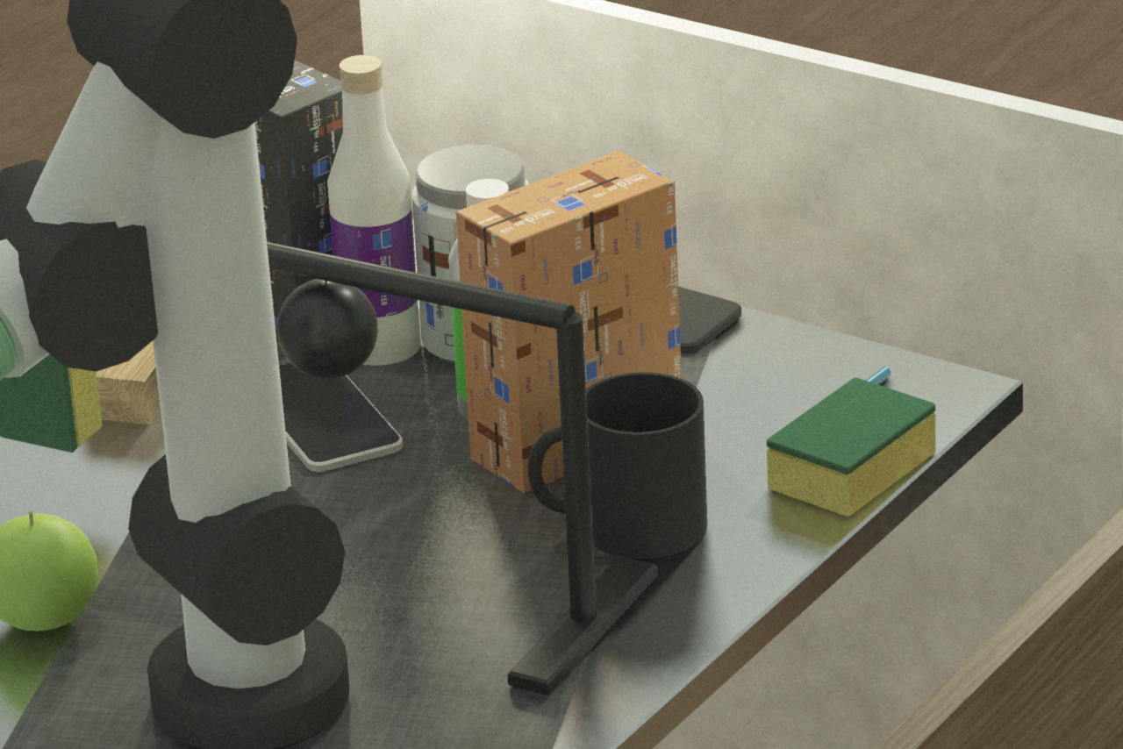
Depth of the spot at pixel (608, 508) from the viewer?
Answer:
3.04 meters
What's the range from the camera to the spot at pixel (1057, 238)?
Answer:
3.35 meters
Could you estimate how far the box at (583, 262) is from the camera?
Answer:
3.08 meters
What's the depth to the bottle at (374, 205)?
Answer:
3.24 meters
The sponge at (851, 446) is how far from the camera?
Answer:
3.09 meters
Give the depth of the mug at (640, 465) relative to the camera.
Answer:
3.01 meters
